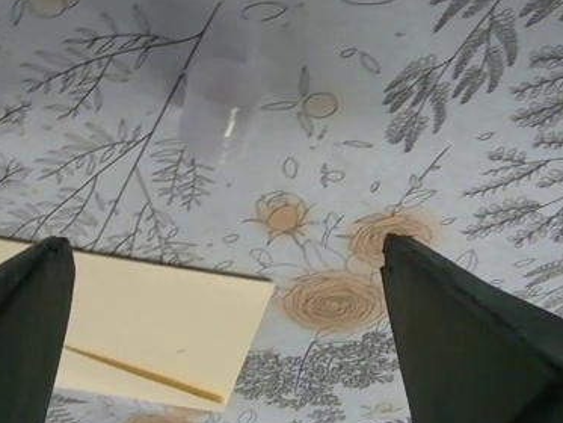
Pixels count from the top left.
Query: Find the difference in distance from the camera, the spot at [328, 301] versus the spot at [278, 46]. I need it in centimetres. Tell me briefly.
Result: I'd say 9 cm.
Query: Tell me how far into the scene the spot at [529, 61] sits, measured from the camera. I need it in centimetres. Tell me briefly.
Result: It's about 17 cm away.
Query: More than 9 cm between the camera and the spot at [408, 46]? Yes or no?
Result: Yes.
Query: From this vantage point, how far off is the spot at [276, 157] (centimetres)? Tell me briefly.
Result: Looks like 20 cm.
Query: What depth would a depth sensor at the camera report for the spot at [296, 195] (centimetres)? Tell me briefly.
Result: About 21 cm from the camera.
